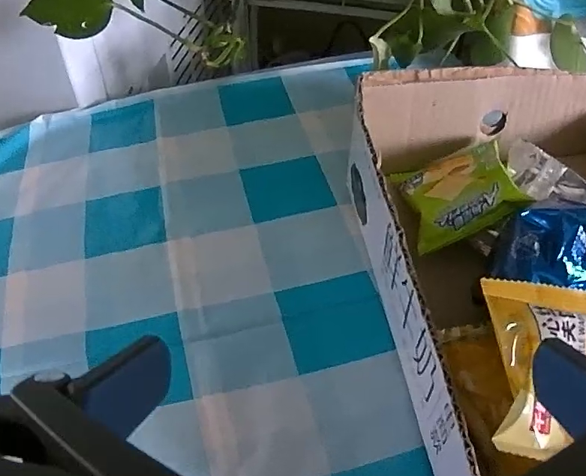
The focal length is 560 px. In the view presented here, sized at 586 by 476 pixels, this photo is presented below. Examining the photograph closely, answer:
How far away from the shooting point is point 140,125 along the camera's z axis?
1.411 feet

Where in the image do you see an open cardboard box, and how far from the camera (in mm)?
(553, 103), 333 mm

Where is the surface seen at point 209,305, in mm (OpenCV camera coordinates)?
(-47, 38, 314)

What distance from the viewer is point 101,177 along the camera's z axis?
0.392 m

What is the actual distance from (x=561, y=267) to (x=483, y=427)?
0.249 ft

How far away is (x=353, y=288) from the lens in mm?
318

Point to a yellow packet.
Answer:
[569, 336]

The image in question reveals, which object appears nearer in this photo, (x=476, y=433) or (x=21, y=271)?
(x=476, y=433)

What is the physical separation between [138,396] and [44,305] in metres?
0.226

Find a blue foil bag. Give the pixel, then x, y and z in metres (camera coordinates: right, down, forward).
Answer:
[575,249], at (0.120, 0.006, 0.218)

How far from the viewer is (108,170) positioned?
0.397 m

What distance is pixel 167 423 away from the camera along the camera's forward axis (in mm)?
269

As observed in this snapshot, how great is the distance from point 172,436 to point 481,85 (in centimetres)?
26.5

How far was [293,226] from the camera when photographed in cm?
35.2

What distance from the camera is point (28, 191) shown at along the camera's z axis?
38.6 centimetres

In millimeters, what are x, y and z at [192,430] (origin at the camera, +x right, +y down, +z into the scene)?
(-52, 97, 267)

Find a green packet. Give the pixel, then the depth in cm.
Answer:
(460, 194), 29.6 cm

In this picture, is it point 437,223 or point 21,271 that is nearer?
point 437,223

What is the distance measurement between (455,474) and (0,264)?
0.302m

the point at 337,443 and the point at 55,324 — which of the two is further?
the point at 55,324

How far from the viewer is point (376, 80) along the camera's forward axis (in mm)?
305
